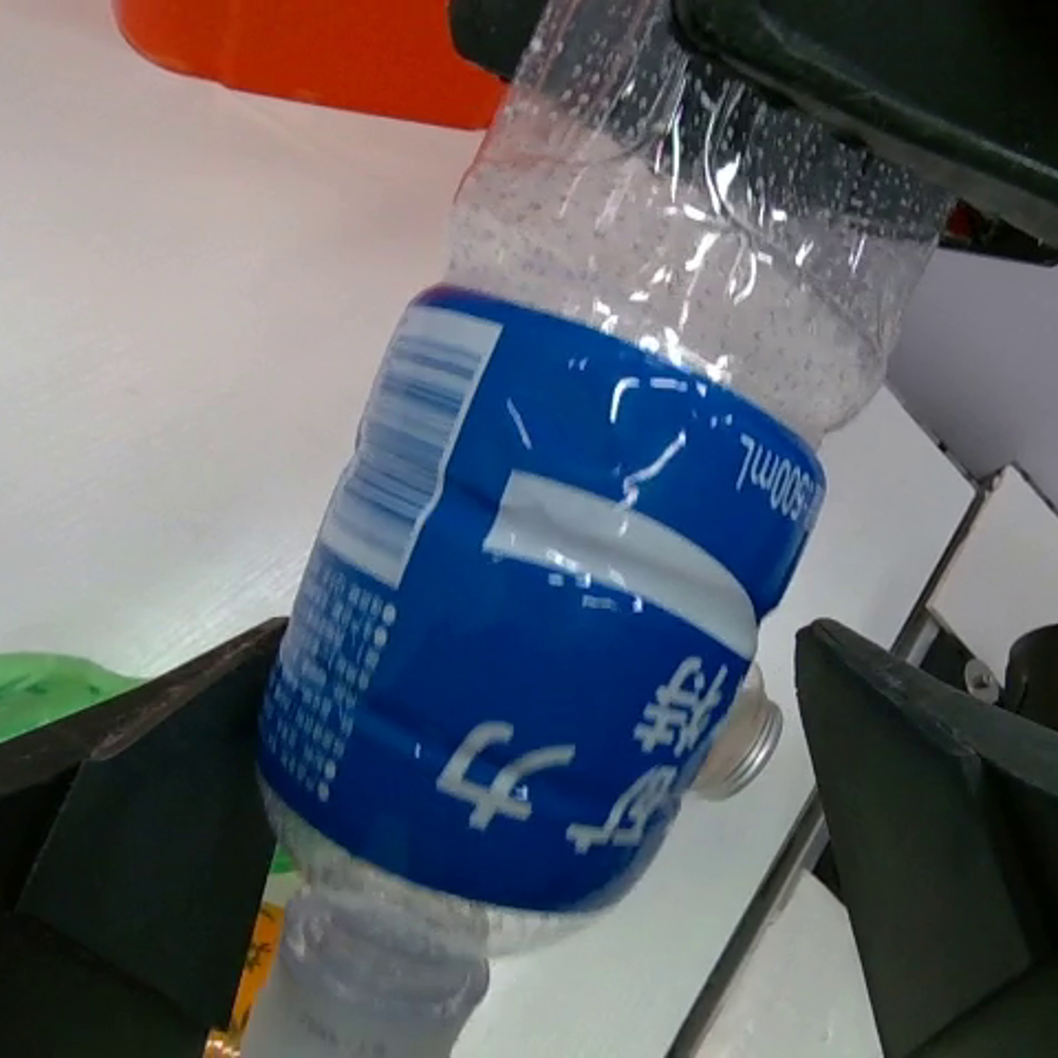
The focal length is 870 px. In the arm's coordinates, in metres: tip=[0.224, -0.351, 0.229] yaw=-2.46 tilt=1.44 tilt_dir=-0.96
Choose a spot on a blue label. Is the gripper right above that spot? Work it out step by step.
Blue label: at (567, 527)
Where the gripper would land: (556, 635)
Offset right in the image ≈ -0.023 m
Offset up in the image ≈ -0.012 m, after correcting for the viewing angle (in raw pixels, the point is above the landing spot)
Image right, in the arm's axes = (cos(yaw), sin(yaw)) = (cos(-2.46), sin(-2.46)) = (-0.777, -0.630)
Image up, in the arm's axes = (-sin(yaw), cos(yaw)) = (0.630, -0.777)
Move = offset right × image right + offset up × image up = -0.023 × (-0.777, -0.630) + (-0.012) × (0.630, -0.777) = (0.010, 0.024) m
Goal = tip + move = (0.224, -0.351) + (0.010, 0.024) = (0.234, -0.327) m
Distance to move = √(0.010² + 0.024²) = 0.026 m
Lined up (within 0.02 m)? 0.026 ≥ 0.02, so no
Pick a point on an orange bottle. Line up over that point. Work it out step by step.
Orange bottle: at (375, 56)
Where the gripper would land: (556, 635)
Offset right in the image ≈ -0.035 m
Offset up in the image ≈ 0.382 m
Image right, in the arm's axes = (cos(yaw), sin(yaw)) = (cos(-2.46), sin(-2.46)) = (-0.777, -0.630)
Image up, in the arm's axes = (-sin(yaw), cos(yaw)) = (0.630, -0.777)
Move = offset right × image right + offset up × image up = -0.035 × (-0.777, -0.630) + 0.382 × (0.630, -0.777) = (0.268, -0.275) m
Goal = tip + move = (0.224, -0.351) + (0.268, -0.275) = (0.492, -0.626) m
Distance to move = √(0.268² + (-0.275)²) = 0.384 m
Lined up to begin with (within 0.02 m)? 0.384 ≥ 0.02, so no
